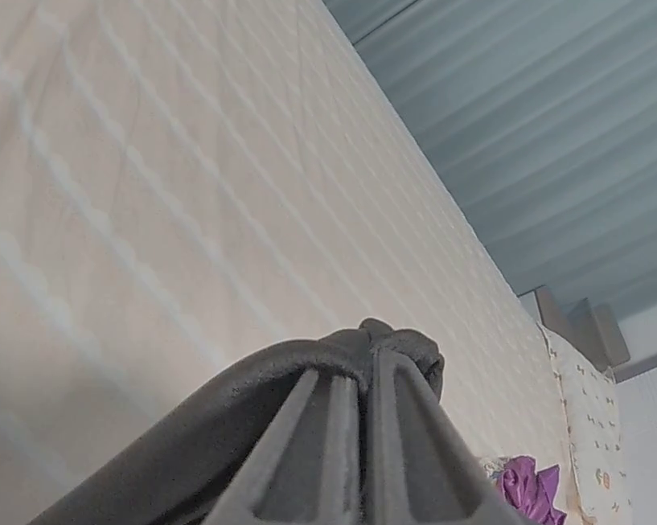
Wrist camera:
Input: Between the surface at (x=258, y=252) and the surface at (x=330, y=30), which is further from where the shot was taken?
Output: The surface at (x=330, y=30)
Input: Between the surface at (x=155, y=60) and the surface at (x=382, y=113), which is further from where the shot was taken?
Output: The surface at (x=382, y=113)
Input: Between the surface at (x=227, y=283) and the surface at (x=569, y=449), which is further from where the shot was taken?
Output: The surface at (x=569, y=449)
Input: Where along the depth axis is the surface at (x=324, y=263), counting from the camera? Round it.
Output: 22 inches
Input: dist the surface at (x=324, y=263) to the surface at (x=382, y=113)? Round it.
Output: 24 inches
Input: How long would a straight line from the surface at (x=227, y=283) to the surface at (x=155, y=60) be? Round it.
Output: 10 inches
